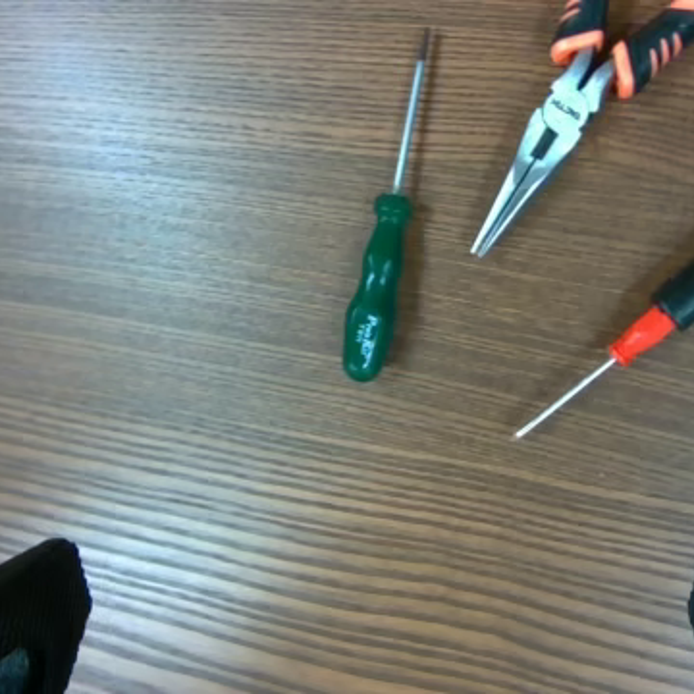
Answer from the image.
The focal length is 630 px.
Lateral offset direction of the pliers at x=639, y=54 relative to the TCP: left or right? -> Right, as far as I can tell.
Estimate the straight-line distance from the gripper tips to the green screwdriver at x=374, y=305. (Unit: mm) -> I'd put it at 154 mm.
Given the gripper's current pointing direction, how far ahead of the fingertips is the pliers at x=639, y=54? (Unit: mm) -> About 165 mm, forward only.
In the picture from the camera on the wrist, what's the up/down difference between the pliers at x=639, y=54 and the gripper's direction line? (Unit: mm) -> That's 73 mm up, gripper frame.
